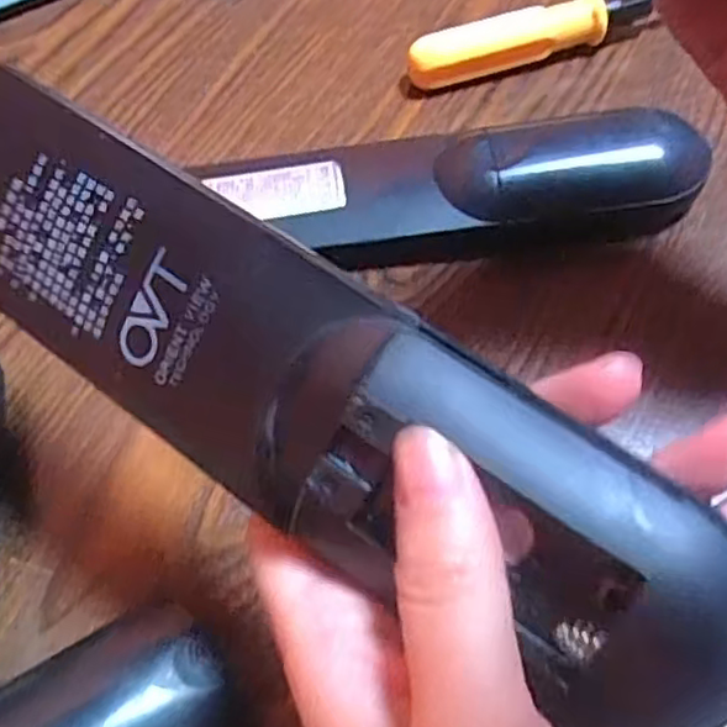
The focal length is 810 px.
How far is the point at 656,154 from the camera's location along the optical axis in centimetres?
30.5

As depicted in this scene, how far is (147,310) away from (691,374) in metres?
0.19

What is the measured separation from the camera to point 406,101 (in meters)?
0.35

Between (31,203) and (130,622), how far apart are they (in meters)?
0.11

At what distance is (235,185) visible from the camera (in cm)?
30.4

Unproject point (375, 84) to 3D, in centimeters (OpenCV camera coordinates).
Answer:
(0.5, -12.1, 35.7)

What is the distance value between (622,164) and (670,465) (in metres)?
0.19

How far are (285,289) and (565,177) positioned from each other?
0.594 feet

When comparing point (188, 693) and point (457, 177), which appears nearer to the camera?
point (188, 693)

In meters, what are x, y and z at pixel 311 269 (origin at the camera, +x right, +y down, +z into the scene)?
(-0.010, -0.018, 0.154)

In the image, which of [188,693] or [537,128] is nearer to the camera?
[188,693]

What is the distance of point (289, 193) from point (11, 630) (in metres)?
0.18

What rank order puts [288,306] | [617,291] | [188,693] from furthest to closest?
[617,291] → [188,693] → [288,306]

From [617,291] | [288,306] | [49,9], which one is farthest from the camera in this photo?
[49,9]

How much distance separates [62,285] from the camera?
17.4 centimetres

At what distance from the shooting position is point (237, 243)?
0.16 m

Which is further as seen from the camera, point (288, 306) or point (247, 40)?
point (247, 40)

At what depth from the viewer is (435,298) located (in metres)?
0.29

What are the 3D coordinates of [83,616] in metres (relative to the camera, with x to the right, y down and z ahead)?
(-0.083, 0.075, 0.232)

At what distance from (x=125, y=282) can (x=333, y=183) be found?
148 mm

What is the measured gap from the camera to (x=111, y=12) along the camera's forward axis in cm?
39.0

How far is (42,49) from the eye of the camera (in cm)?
38.1

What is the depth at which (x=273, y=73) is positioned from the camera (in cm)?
36.3
